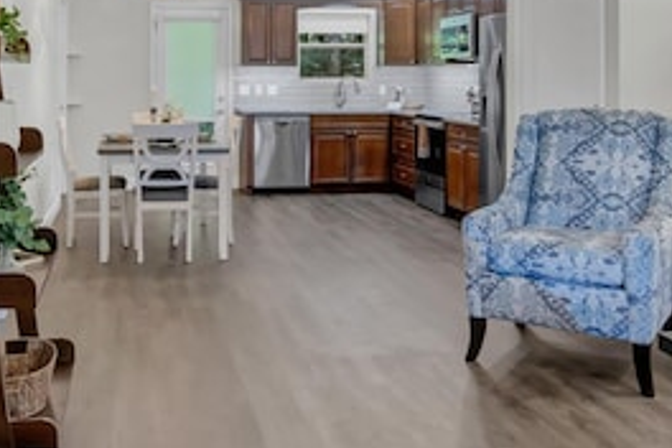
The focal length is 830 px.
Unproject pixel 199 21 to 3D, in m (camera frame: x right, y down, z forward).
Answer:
(-1.47, -2.18, 8.62)

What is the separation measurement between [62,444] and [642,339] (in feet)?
7.13

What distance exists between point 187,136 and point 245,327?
166 centimetres

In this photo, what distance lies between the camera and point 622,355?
396 centimetres

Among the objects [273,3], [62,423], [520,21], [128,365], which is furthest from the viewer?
[273,3]

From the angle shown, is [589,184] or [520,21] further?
[520,21]

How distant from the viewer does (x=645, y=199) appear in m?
3.87

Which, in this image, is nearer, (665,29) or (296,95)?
(665,29)

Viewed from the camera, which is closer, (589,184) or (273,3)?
(589,184)

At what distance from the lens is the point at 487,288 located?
3635 mm

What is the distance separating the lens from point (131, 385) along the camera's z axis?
3.29 metres

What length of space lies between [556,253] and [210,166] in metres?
4.46

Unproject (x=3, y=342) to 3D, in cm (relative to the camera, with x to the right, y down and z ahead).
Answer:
(-125, 44, 306)

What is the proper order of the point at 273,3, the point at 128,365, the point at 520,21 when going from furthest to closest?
the point at 273,3 → the point at 520,21 → the point at 128,365

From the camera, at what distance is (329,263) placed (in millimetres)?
5467

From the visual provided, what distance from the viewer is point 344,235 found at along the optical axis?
641 cm

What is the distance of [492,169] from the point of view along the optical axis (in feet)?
20.6

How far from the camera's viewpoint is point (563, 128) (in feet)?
13.3

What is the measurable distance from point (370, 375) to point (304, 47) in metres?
5.97

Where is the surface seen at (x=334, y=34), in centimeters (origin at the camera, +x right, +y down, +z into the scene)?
(-2, -210, 898)

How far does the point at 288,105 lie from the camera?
356 inches

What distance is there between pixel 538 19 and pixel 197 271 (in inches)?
103

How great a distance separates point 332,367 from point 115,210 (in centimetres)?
376
